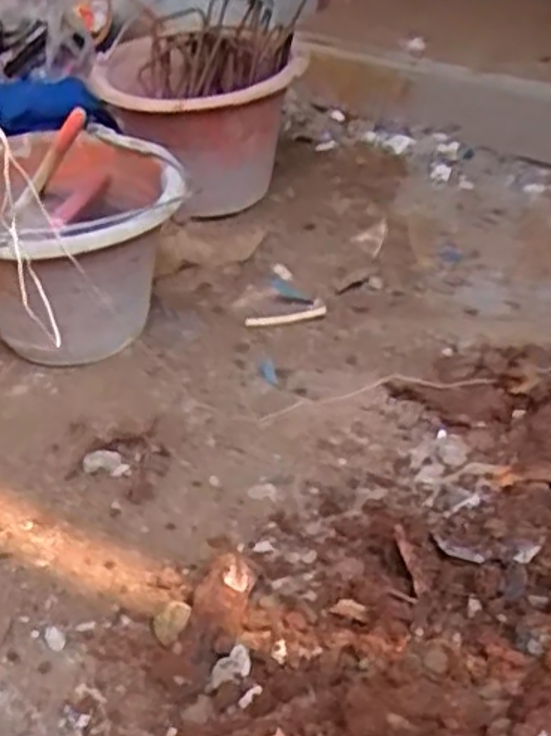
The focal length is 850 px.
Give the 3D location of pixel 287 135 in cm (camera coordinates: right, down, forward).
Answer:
(1.5, -32.2, 124.3)

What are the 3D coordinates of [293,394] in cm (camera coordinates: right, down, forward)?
(1.6, 2.7, 81.3)

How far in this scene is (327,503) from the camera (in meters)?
0.696

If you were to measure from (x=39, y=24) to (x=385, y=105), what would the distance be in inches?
17.68

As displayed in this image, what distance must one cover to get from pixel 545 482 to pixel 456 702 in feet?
0.784

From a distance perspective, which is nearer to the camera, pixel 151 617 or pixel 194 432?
pixel 151 617

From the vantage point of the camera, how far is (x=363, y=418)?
78.2 centimetres

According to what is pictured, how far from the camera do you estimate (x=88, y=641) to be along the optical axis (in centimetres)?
60.7

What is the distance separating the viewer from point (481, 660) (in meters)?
0.484

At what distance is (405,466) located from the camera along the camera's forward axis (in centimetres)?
72.1

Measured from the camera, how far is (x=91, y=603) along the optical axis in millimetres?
636

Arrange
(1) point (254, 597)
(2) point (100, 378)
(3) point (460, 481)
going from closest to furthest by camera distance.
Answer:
(1) point (254, 597) < (3) point (460, 481) < (2) point (100, 378)

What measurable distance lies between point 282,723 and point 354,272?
23.78 inches

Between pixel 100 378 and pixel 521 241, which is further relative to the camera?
pixel 521 241

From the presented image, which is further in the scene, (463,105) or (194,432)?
(463,105)

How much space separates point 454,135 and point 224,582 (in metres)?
0.729

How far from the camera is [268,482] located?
71.5cm

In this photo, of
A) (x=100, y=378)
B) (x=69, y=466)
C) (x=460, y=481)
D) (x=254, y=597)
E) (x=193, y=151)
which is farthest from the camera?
(x=193, y=151)

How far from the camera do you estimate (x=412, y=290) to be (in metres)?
0.941

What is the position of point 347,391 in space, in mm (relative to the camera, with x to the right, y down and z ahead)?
(67, 24, 816)

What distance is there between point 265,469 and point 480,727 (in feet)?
1.114

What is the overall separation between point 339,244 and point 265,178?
11.8cm

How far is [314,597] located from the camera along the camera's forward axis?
60.9cm
